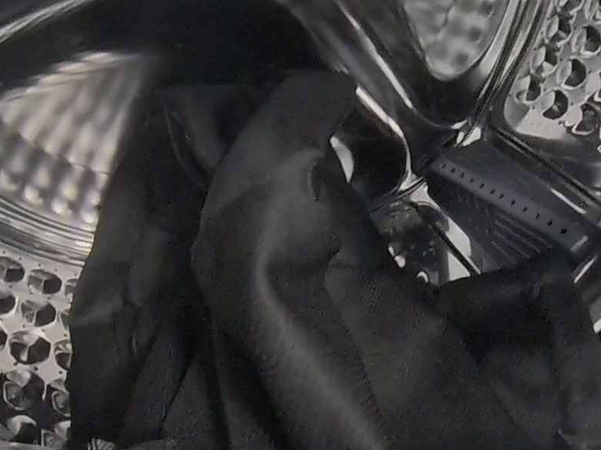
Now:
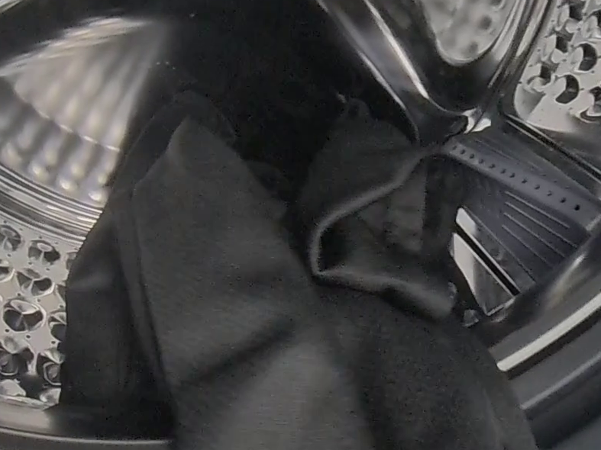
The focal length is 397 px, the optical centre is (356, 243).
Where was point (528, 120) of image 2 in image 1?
[517, 131]
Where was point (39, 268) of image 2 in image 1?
[40, 298]
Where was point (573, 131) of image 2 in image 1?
[565, 140]
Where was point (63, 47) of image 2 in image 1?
[53, 81]
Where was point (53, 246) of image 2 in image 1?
[53, 273]
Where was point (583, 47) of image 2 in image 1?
[571, 62]
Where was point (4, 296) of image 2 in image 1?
[9, 329]
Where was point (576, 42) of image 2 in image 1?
[564, 56]
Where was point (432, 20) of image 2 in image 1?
[420, 33]
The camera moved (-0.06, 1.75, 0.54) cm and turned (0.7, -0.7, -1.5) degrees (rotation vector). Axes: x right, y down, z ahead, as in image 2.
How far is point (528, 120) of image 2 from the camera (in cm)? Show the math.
Match in image 1: (517, 131)
Lens distortion: too large to triangulate
Depth ≈ 30.5 cm
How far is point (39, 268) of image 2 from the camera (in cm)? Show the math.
Match in image 1: (40, 298)
Lens distortion: too large to triangulate
Depth ≈ 20.7 cm
